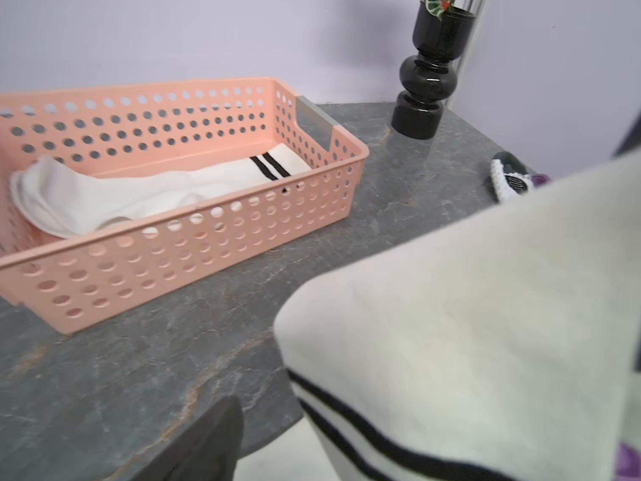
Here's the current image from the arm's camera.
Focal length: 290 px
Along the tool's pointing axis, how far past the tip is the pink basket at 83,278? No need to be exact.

Around 10 cm

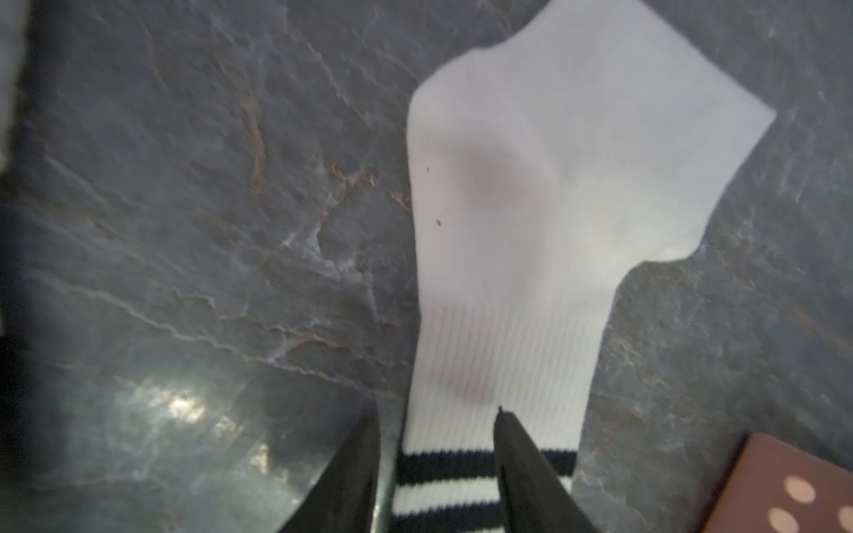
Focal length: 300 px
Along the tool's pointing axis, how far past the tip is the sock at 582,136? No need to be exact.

Around 5 cm

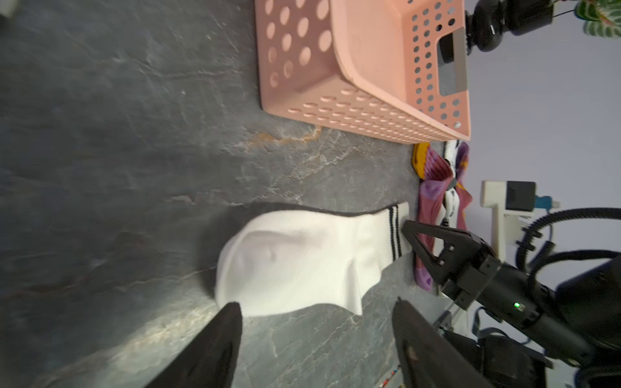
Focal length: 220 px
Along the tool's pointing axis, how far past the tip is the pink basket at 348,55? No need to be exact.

Around 5 cm

